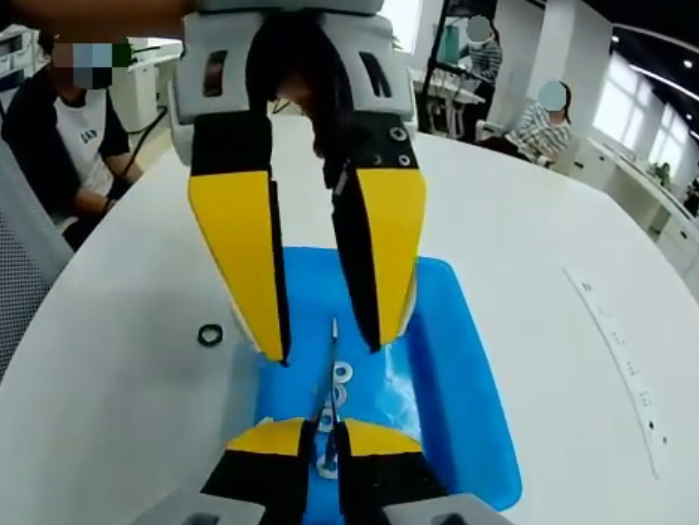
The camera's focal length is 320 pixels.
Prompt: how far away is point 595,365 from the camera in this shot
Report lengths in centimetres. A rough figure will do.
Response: 23cm

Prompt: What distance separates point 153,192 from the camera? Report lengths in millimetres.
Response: 334mm

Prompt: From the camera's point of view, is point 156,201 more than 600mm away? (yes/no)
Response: no

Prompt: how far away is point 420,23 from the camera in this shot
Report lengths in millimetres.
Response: 3137mm

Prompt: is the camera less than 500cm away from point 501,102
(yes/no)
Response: yes

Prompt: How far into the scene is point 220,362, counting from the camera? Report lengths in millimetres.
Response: 187mm

